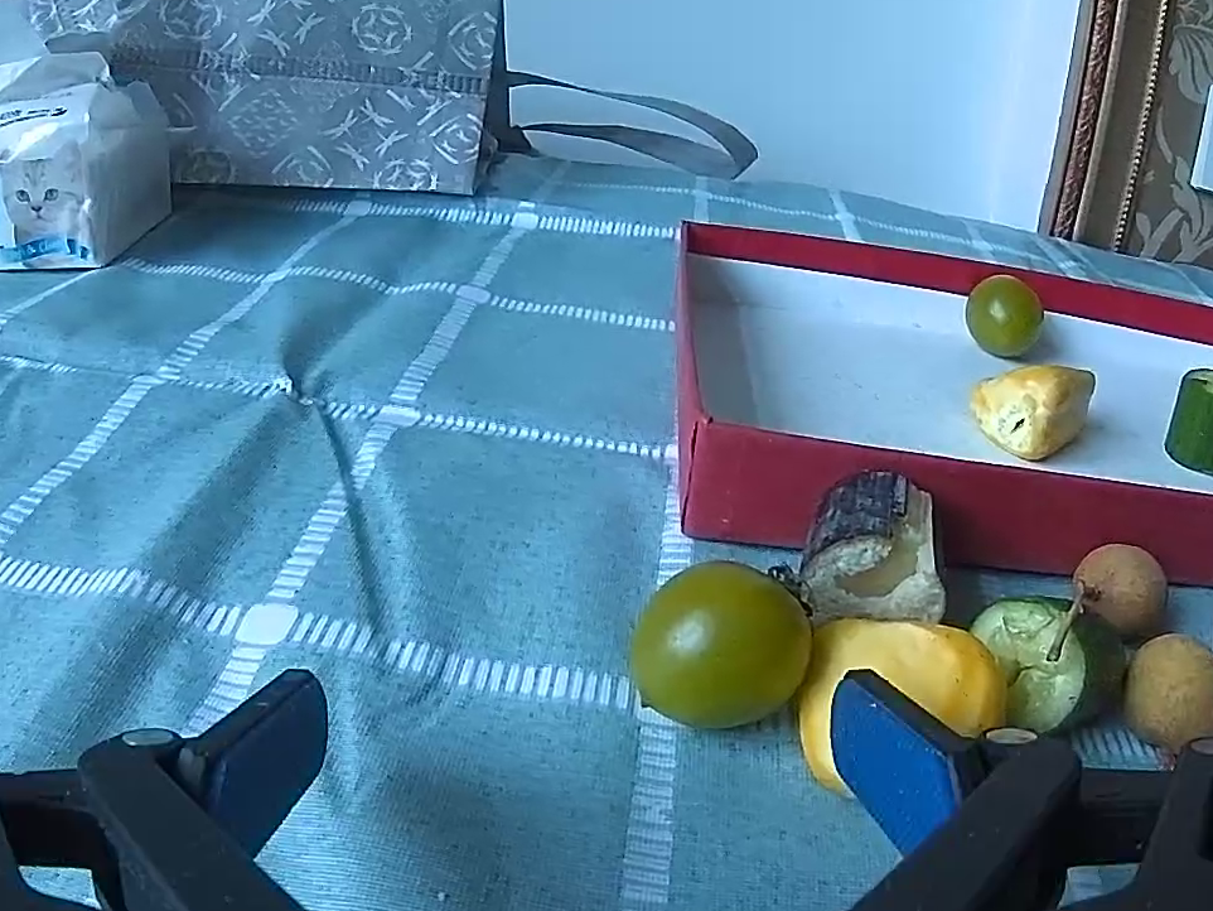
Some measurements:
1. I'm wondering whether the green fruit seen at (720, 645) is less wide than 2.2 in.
yes
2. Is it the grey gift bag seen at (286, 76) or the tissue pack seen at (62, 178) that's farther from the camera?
Farther: the grey gift bag
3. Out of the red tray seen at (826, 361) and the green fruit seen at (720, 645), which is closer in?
The green fruit is closest.
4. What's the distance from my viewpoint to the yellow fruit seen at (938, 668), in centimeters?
17.2 cm, roughly.
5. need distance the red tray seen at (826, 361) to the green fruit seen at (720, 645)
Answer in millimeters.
I'd say 198 mm.
